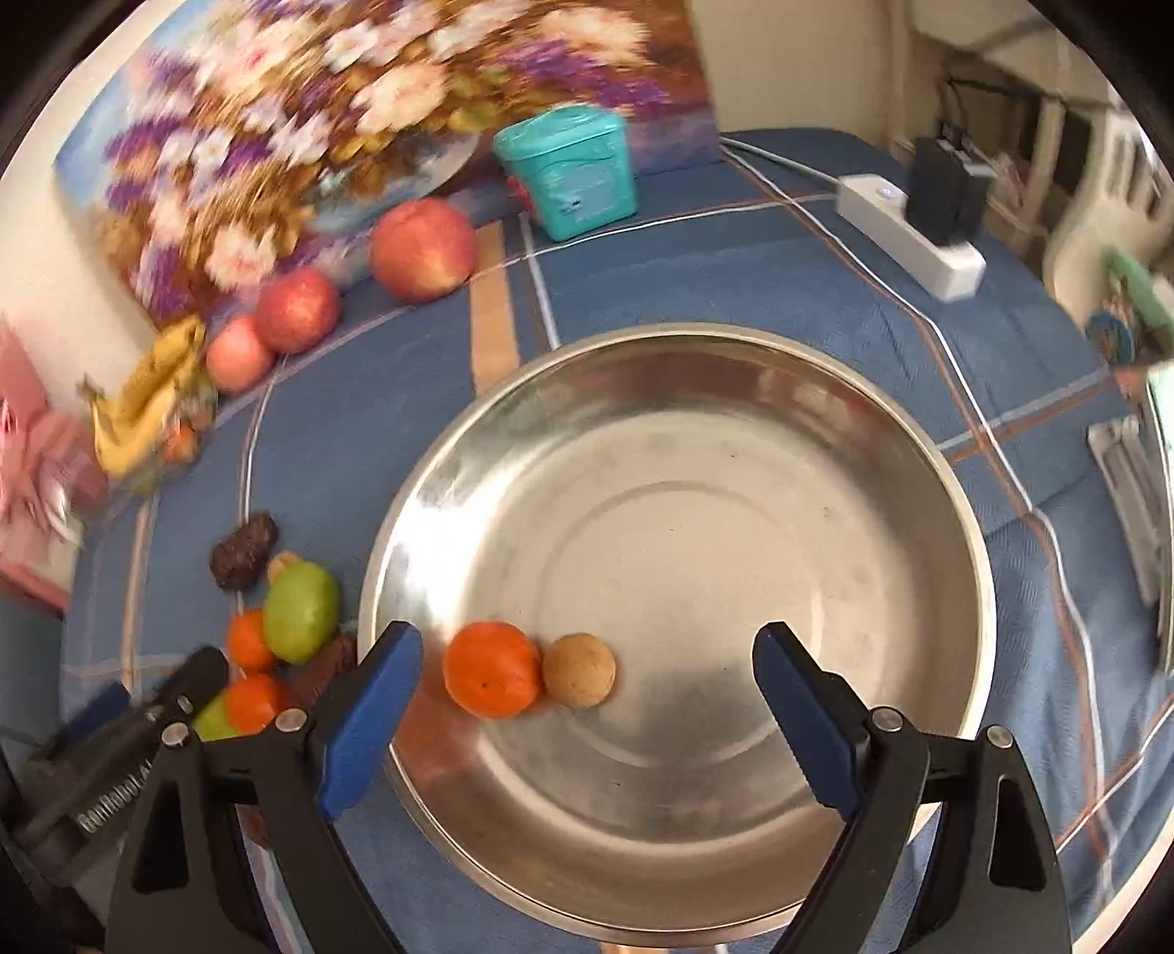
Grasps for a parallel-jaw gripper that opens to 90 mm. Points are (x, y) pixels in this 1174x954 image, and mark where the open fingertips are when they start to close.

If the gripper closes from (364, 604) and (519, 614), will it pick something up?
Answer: No

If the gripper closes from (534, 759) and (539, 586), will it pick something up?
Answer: Yes

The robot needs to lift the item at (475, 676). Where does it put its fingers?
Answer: [[534, 749], [536, 600]]

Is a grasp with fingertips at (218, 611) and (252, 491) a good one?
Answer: No

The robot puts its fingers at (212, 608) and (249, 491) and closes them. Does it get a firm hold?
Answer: No

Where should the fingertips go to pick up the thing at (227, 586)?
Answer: [[233, 619], [271, 492]]

